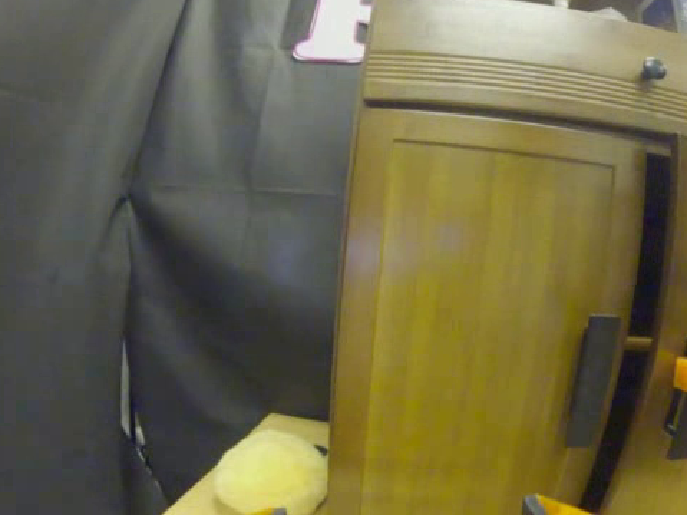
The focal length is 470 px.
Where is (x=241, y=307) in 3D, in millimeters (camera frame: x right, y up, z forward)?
(-290, -157, 1267)

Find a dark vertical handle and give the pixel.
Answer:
(593, 379)

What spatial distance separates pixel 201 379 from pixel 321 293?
490 millimetres

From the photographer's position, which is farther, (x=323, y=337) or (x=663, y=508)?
(x=323, y=337)

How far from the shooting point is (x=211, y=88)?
126.8 cm

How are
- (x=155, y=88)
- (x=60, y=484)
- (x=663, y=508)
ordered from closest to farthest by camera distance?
(x=663, y=508) < (x=60, y=484) < (x=155, y=88)

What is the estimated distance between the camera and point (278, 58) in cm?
125.1

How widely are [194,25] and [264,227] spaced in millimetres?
800

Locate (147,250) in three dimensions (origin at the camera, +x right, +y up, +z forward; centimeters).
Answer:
(-57.8, 2.9, 126.2)

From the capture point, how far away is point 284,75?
1.246 metres

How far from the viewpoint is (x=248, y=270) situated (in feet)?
4.127

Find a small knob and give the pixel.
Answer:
[651, 68]

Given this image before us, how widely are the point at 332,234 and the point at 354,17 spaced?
75.2 cm

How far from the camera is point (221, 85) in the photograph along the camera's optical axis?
4.175 feet

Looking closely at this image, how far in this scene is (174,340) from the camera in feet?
4.228

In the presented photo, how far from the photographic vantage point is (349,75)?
1.200 meters

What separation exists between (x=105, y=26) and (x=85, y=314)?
845mm

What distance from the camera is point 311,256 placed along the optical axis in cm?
122.0

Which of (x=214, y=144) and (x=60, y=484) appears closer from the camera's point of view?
(x=60, y=484)

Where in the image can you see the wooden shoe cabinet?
(492, 332)
